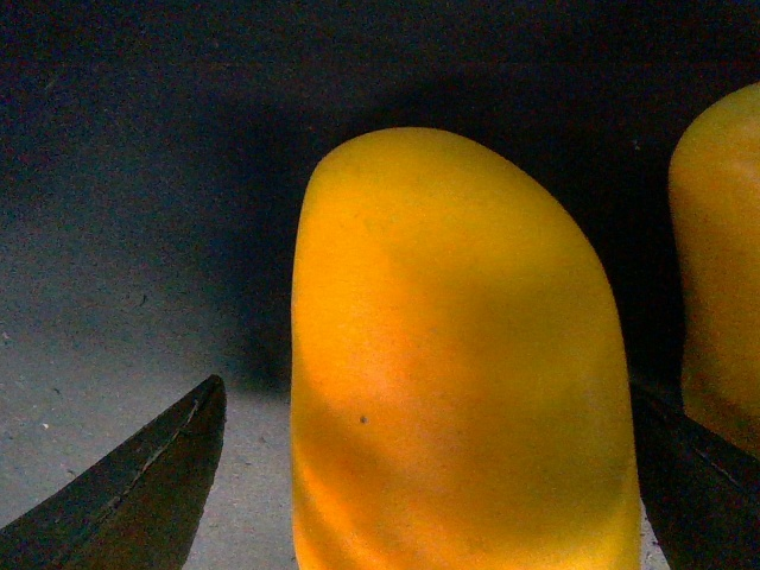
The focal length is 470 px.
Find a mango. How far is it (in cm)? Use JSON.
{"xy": [458, 297], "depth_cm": 6.9}
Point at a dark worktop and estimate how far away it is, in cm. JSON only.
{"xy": [120, 236], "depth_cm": 11.1}
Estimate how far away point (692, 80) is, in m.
0.11
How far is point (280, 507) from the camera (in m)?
0.12
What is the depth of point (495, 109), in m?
0.11
